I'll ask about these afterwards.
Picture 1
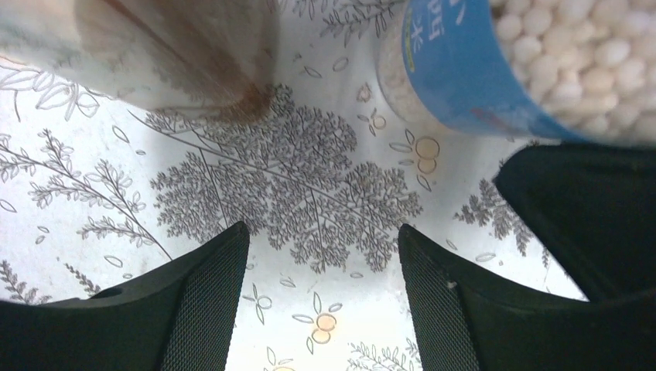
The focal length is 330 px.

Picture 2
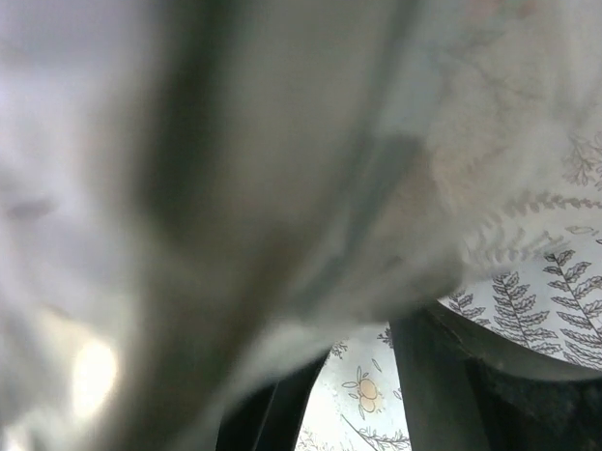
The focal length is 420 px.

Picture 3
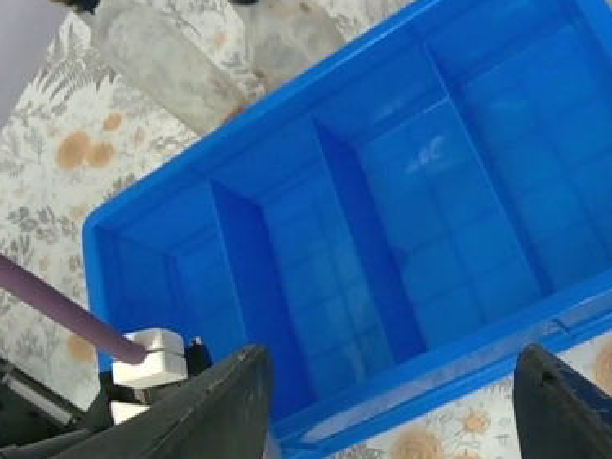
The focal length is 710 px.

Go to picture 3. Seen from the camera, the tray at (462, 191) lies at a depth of 43 centimeters.
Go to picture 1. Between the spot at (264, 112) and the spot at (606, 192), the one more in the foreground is the spot at (606, 192).
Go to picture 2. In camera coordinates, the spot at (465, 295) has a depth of 16 centimeters.
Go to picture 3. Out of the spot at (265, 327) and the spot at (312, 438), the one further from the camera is the spot at (265, 327).
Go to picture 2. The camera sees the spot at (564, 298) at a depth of 14 centimeters.
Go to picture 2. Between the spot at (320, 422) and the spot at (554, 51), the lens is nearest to the spot at (554, 51).
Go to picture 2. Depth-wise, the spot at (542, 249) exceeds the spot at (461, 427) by 7 centimeters.
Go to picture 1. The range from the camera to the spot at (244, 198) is 15 centimeters.
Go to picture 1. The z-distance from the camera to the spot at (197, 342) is 9 centimeters.
